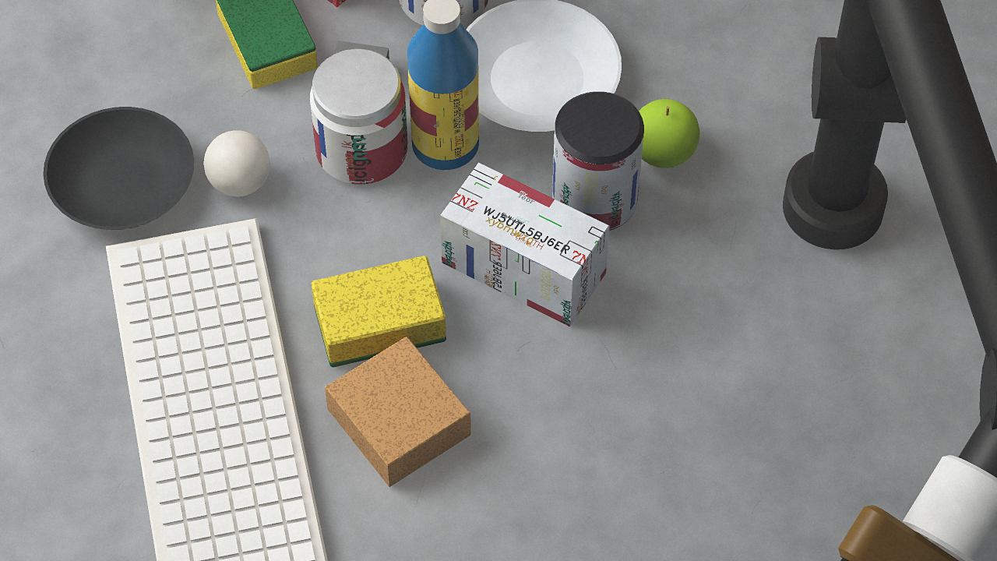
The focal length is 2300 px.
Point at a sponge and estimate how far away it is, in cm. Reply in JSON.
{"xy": [378, 310], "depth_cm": 188.6}
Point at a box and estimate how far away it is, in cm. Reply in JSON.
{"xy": [398, 411], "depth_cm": 183.6}
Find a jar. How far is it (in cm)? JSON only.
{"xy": [359, 116], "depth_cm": 191.8}
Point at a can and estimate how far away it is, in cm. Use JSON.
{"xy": [598, 157], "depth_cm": 188.1}
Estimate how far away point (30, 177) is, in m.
2.003
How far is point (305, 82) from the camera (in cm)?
205.9
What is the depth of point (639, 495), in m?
1.838
